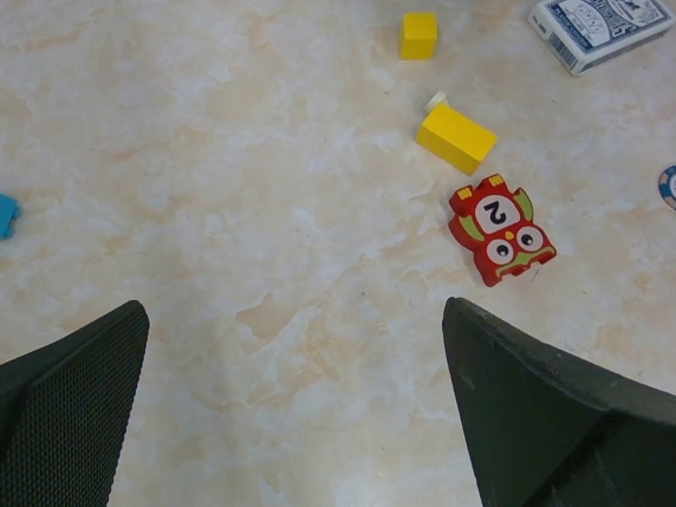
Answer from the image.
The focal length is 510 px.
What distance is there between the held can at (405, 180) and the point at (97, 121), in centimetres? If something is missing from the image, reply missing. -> missing
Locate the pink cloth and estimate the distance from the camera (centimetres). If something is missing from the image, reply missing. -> missing
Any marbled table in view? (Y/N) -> Y.
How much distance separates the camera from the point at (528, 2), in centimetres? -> Roughly 44.1 centimeters.
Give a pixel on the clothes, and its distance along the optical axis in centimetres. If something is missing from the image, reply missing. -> missing
